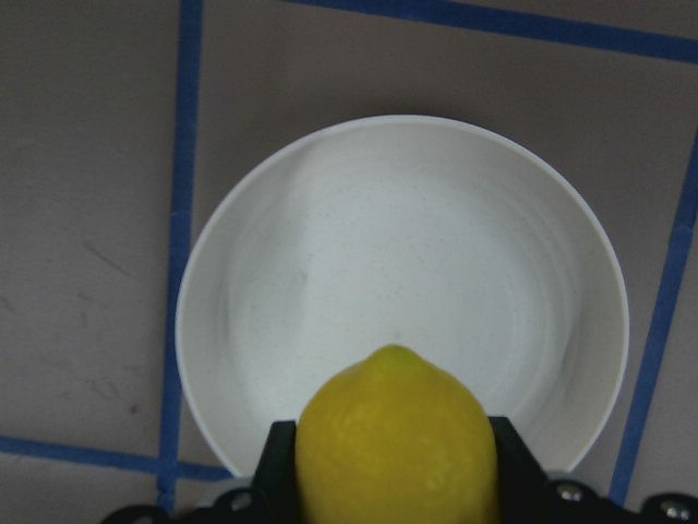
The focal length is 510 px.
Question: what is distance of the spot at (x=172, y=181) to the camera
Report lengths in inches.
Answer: around 9 inches

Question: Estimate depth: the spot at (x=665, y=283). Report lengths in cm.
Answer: around 24 centimeters

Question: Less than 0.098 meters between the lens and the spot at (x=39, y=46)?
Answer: no

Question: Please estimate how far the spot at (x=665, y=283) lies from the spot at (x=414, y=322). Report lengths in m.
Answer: around 0.12 meters

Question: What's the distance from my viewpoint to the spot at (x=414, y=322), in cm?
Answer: around 24 centimeters

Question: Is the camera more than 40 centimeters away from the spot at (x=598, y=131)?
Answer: no

